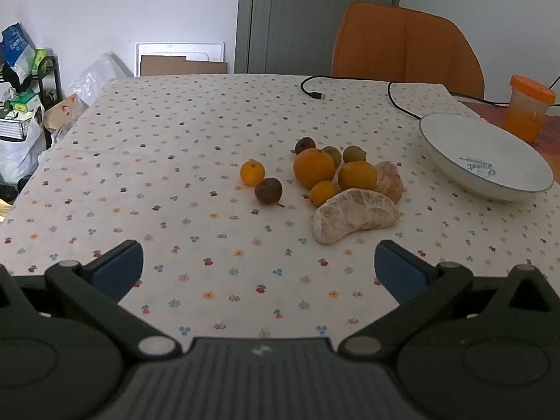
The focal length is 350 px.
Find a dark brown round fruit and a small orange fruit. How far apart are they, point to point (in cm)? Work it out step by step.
Dark brown round fruit: pixel (268, 192), depth: about 31.9 cm
Small orange fruit: pixel (312, 165), depth: about 34.3 cm
Offset in the image plane: about 5.0 cm
Depth offset = 34.3 - 31.9 = 2.4 cm
Total distance = sqrt(offset in the image plane^2 + depth offset^2) = sqrt(5.0^2 + 2.4^2) = 5.5 cm
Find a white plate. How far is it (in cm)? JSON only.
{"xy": [480, 156], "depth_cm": 44.0}
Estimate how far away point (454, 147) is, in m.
0.45
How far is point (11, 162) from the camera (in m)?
1.39
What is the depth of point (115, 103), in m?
0.50
